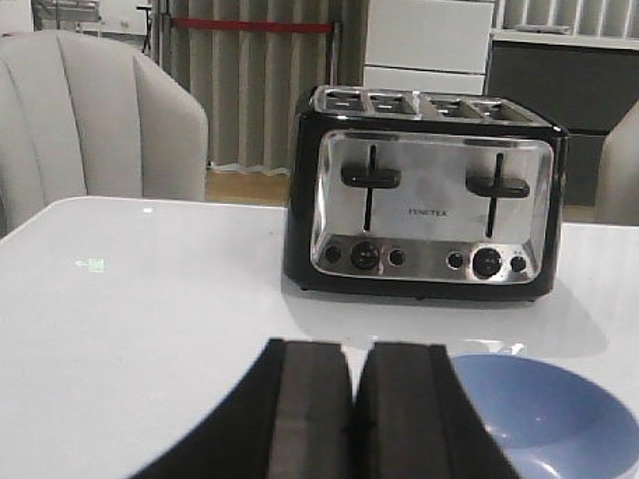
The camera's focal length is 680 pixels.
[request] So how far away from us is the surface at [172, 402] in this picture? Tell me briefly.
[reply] The surface at [172, 402] sits about 47.4 centimeters away.
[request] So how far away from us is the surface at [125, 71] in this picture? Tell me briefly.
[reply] The surface at [125, 71] sits about 159.0 centimeters away.
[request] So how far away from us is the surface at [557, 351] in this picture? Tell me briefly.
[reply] The surface at [557, 351] sits about 56.9 centimeters away.
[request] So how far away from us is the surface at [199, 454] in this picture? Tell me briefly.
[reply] The surface at [199, 454] sits about 8.1 centimeters away.
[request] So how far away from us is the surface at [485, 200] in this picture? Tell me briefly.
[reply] The surface at [485, 200] sits about 61.2 centimeters away.
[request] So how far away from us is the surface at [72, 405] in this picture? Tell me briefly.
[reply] The surface at [72, 405] sits about 46.8 centimeters away.
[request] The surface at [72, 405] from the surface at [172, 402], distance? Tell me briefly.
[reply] They're about 6.4 centimeters apart.
